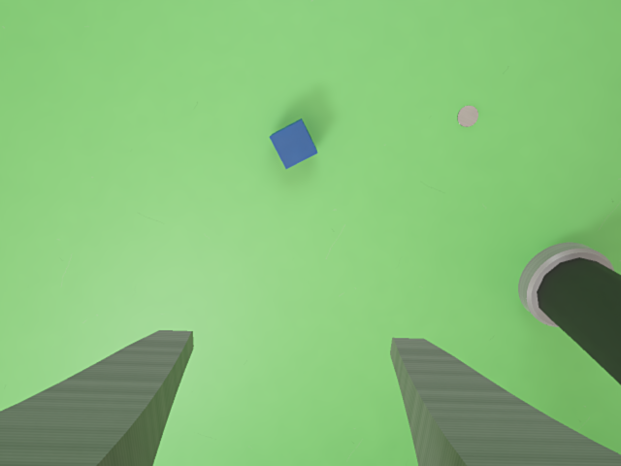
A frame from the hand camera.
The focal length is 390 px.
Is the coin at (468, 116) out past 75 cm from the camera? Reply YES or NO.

NO

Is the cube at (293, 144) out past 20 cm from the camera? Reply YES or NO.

YES

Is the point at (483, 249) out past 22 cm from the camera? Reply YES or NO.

YES

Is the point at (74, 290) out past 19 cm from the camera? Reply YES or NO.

YES

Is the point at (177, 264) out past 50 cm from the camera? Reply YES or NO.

NO

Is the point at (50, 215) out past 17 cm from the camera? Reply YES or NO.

YES

